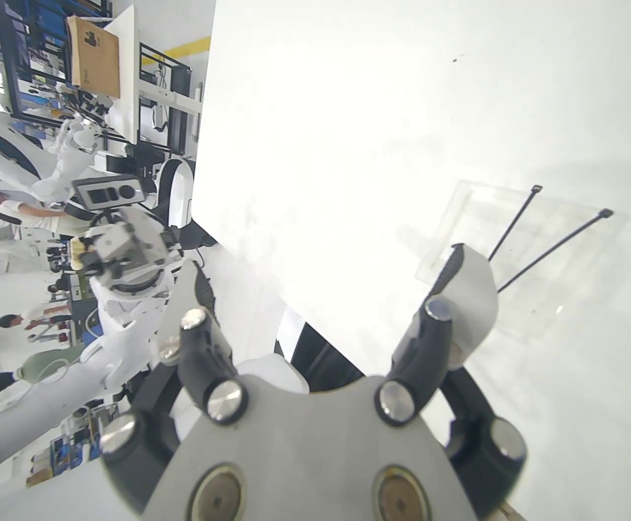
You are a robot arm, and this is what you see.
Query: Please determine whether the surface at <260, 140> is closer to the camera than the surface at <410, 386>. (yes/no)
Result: no
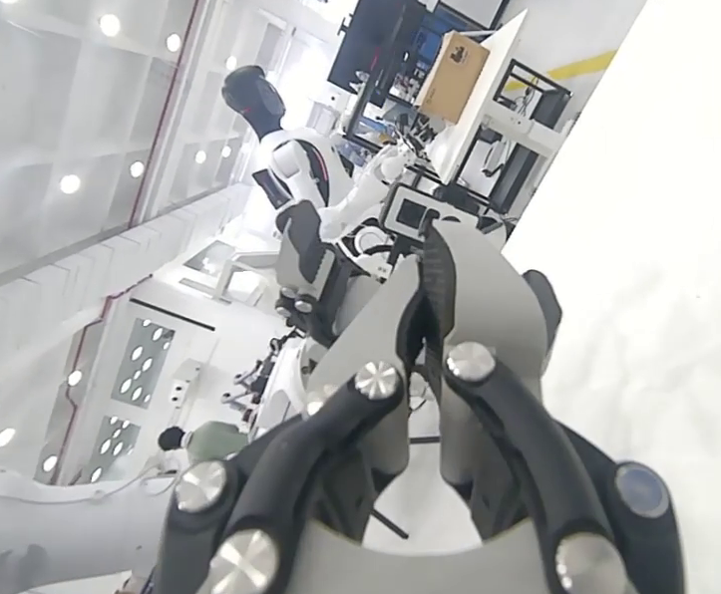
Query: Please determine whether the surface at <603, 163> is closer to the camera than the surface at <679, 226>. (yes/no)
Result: no
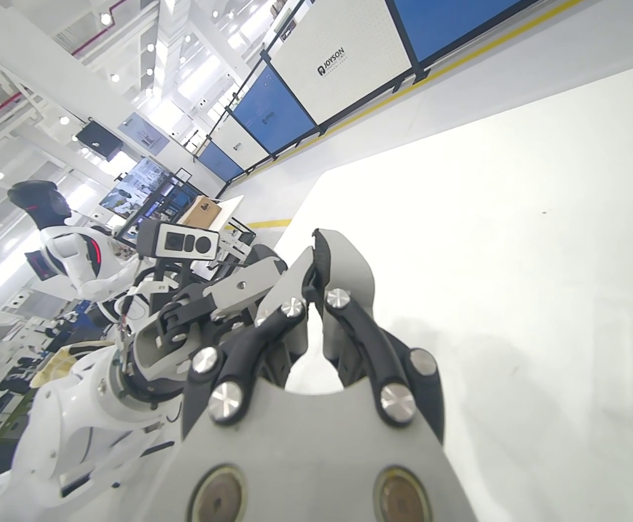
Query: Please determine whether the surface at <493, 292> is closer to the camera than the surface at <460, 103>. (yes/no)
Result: yes
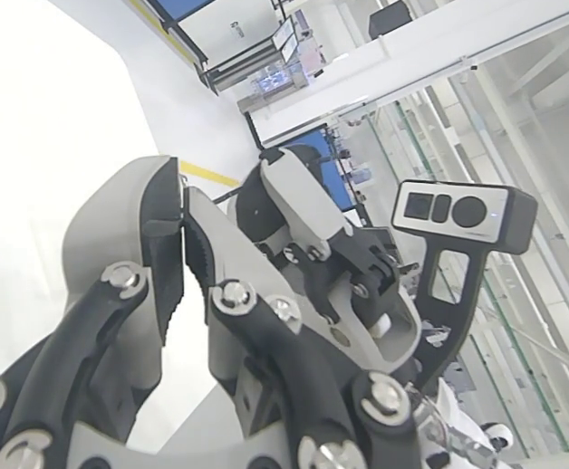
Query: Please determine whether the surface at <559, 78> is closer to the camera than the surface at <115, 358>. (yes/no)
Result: no
